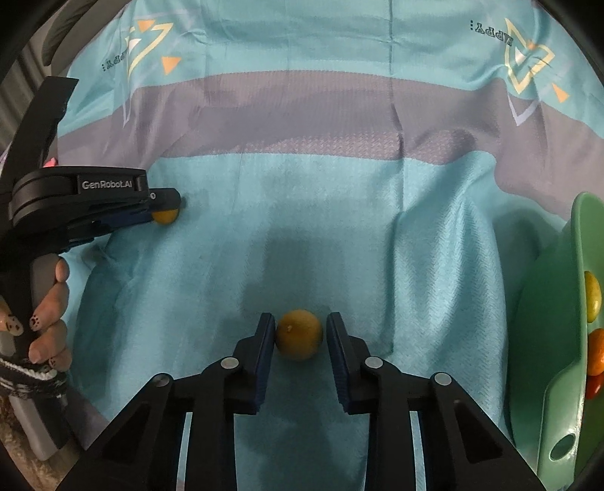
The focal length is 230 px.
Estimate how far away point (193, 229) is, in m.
0.18
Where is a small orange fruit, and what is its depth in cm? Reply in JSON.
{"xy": [298, 336], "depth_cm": 10.8}
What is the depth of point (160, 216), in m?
0.17
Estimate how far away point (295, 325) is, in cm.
11.1
